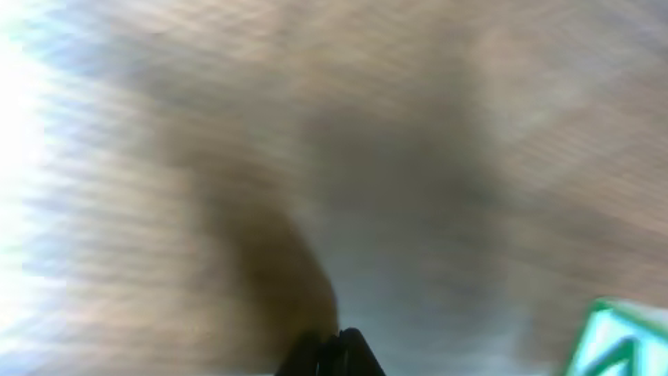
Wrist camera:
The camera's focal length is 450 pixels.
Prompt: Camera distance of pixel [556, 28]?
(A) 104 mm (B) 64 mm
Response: A

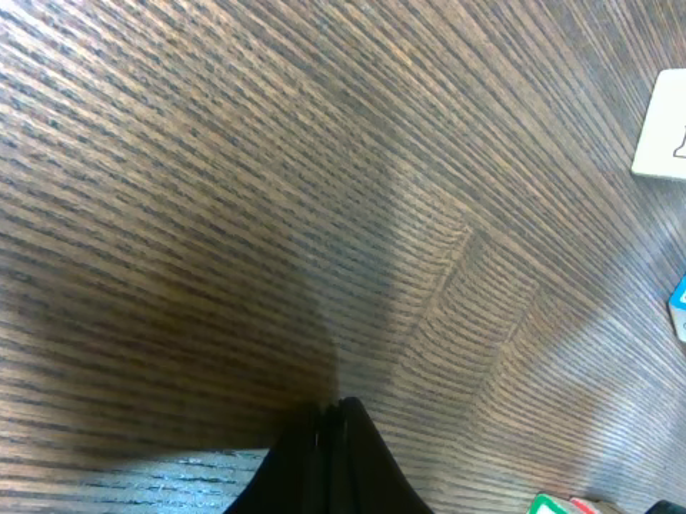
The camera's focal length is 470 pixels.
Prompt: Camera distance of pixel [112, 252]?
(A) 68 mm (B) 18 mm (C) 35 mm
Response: A

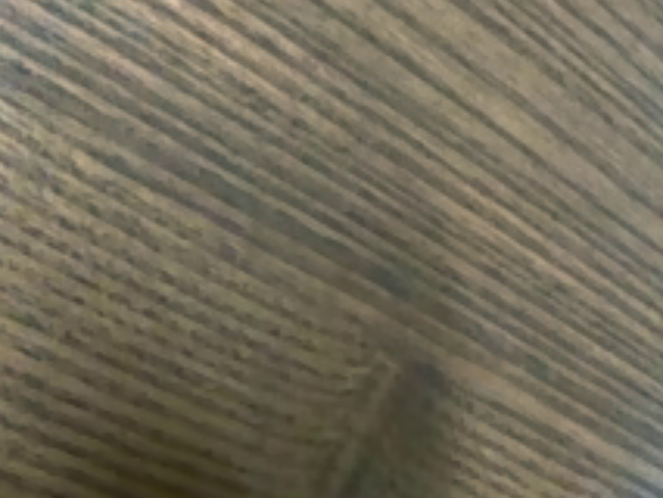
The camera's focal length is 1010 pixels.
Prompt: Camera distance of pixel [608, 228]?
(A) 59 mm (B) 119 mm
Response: B

